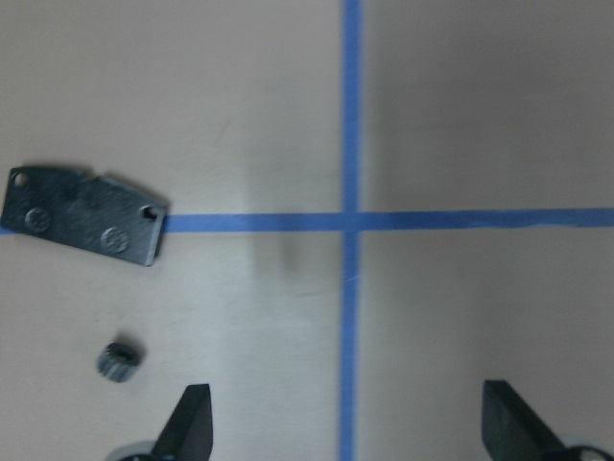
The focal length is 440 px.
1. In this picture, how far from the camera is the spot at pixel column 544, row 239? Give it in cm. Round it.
Approximately 26 centimeters.
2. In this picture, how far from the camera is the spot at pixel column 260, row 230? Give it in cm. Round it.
Approximately 27 centimeters.
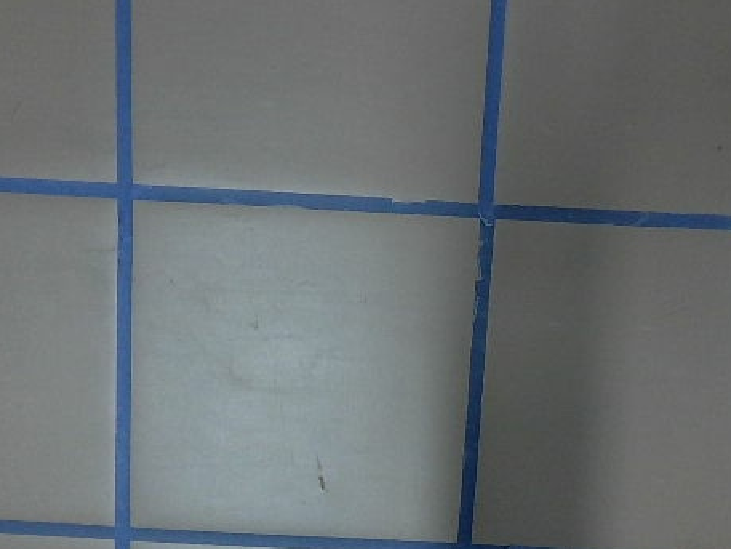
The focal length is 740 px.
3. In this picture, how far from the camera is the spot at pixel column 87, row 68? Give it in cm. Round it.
Approximately 49 centimeters.
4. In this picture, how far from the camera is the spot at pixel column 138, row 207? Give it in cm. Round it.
Approximately 50 centimeters.
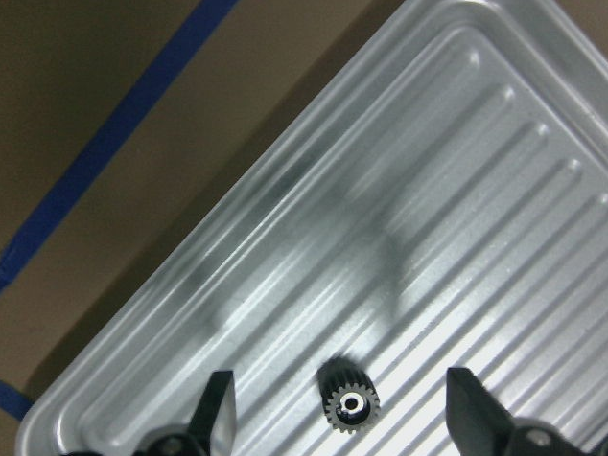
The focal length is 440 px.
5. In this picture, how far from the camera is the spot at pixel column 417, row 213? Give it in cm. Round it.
Approximately 17 centimeters.
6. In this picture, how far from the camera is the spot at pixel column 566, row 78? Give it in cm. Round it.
Approximately 16 centimeters.
